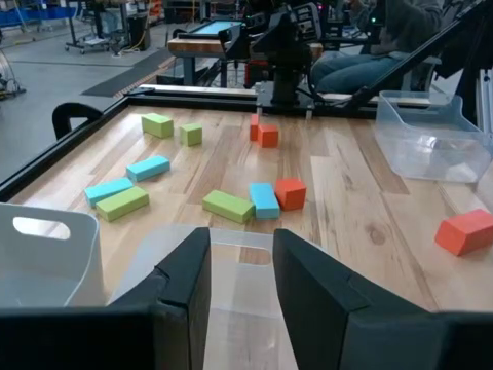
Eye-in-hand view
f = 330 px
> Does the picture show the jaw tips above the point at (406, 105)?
Nope
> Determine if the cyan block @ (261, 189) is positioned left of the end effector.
Nope
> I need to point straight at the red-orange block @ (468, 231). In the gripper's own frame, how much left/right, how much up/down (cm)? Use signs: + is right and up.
[25.1, -10.7]
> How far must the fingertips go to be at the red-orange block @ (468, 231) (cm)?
34.8
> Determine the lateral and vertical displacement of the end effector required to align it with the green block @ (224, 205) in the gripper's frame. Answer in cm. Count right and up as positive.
[-0.7, -10.6]
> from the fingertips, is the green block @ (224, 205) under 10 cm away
Nope
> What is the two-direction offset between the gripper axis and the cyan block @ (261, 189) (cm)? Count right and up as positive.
[4.3, -9.9]
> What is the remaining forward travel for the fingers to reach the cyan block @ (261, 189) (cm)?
32.2
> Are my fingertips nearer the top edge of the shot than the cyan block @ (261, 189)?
Nope
